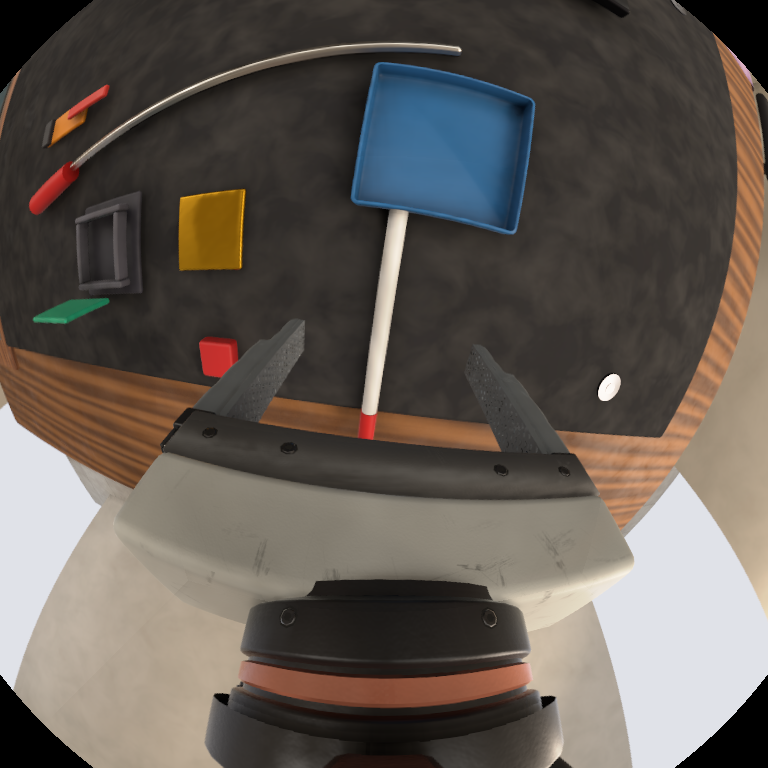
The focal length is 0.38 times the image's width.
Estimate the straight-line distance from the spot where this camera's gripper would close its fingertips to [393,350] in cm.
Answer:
7.8

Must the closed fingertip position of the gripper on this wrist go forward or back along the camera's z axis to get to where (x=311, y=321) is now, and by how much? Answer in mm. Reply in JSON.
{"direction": "forward", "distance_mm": 63}

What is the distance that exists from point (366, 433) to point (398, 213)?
0.221m

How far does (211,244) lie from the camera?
22.3cm

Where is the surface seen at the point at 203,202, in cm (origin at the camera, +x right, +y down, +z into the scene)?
(-17.3, -17.4, 20.2)

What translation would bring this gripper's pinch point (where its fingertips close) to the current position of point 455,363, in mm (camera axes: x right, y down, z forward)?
(70, 6, 83)

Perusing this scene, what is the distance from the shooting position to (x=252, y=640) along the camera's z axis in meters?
0.032

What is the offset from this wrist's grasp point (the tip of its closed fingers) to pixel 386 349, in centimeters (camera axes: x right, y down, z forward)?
(0.0, -0.7, 7.7)

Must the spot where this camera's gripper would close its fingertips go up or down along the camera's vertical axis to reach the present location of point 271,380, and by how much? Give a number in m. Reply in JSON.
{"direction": "down", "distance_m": 0.025}

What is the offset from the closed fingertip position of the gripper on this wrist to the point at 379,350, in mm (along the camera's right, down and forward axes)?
(-7, -4, 60)

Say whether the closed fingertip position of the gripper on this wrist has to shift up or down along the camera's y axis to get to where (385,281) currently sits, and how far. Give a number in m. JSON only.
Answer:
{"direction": "up", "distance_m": 0.060}

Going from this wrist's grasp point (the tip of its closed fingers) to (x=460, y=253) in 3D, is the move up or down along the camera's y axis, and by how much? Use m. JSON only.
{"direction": "up", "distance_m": 0.090}

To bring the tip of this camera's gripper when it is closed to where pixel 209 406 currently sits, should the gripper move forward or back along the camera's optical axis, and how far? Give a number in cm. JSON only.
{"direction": "back", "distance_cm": 11.1}

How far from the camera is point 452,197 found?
0.685 ft

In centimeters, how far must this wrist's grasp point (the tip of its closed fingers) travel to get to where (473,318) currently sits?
10.9

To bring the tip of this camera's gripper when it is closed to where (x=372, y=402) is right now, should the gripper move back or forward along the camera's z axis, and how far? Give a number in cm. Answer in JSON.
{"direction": "forward", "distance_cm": 8.8}

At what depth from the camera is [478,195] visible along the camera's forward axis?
0.206 metres

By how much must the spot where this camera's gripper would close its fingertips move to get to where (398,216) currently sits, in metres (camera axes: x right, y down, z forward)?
(0.009, -0.109, 0.002)

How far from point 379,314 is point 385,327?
1.3 centimetres
